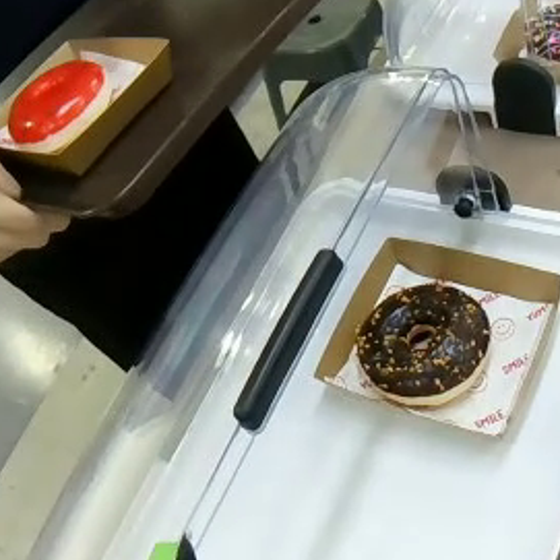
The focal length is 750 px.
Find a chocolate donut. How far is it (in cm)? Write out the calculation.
Pixel: (420, 346)
Edge pixels: (356, 345), (488, 345)
Size in pixels = 488 - 356 = 132 px
True size ≈ 9.2 cm
Depth = focal length * true size / size in pixels = 750 * 9.2 / 132 = 52.3 cm
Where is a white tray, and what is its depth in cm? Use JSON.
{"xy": [379, 542], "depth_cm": 46.8}
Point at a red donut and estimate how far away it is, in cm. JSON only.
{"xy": [48, 106], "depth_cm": 50.8}
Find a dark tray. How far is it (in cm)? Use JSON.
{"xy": [228, 3], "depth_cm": 59.7}
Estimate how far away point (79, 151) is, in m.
0.489
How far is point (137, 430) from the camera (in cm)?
36.1
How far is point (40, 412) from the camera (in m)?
1.783
